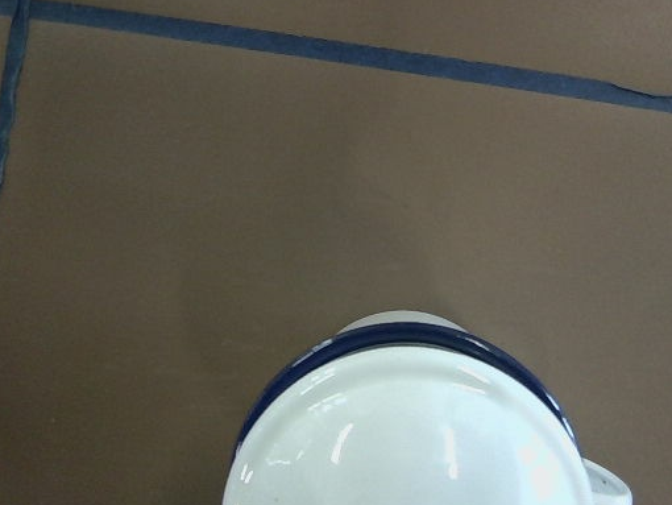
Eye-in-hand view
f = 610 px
Input: nearer the camera? point (183, 357) or point (328, 497)
Output: Point (328, 497), it seems.
Input: Measure how far point (544, 423) and point (519, 274) are from each other.
Output: 5.0 in or so.
Input: Estimate the true distance between point (183, 357) and point (459, 102).
Output: About 7.1 in, straight-line.
